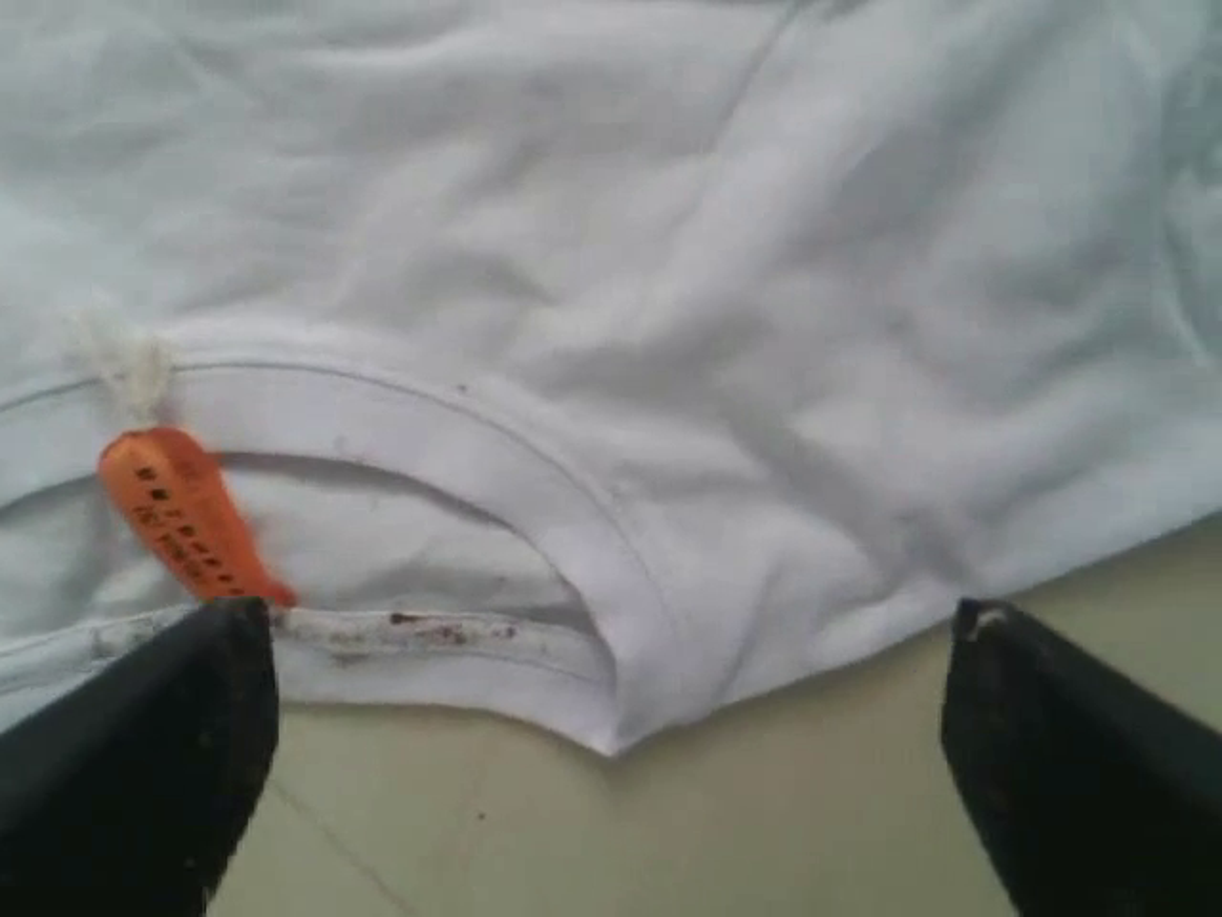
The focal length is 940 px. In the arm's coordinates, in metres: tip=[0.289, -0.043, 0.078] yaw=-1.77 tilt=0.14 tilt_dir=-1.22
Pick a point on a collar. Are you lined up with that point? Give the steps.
Collar: at (480, 461)
Where the gripper would land: (563, 436)
Error right in the picture: about -0.019 m
Error up in the picture: about -0.005 m
Picture right, in the arm's axes = (cos(yaw), sin(yaw)) = (cos(-1.77), sin(-1.77)) = (-0.198, -0.980)
Picture up, in the arm's axes = (-sin(yaw), cos(yaw)) = (0.980, -0.198)
Move = error right * picture right + error up * picture up = -0.019 * (-0.198, -0.980) + (-0.005) * (0.980, -0.198) = (-0.001, 0.020) m
New position = tip + move = (0.289, -0.043) + (-0.001, 0.020) = (0.288, -0.023) m
Length of the move = sqrt((-0.001)^2 + 0.020^2) = 0.02002 m
Lined up (within 0.02 m)? 0.02002 >= 0.02, so no
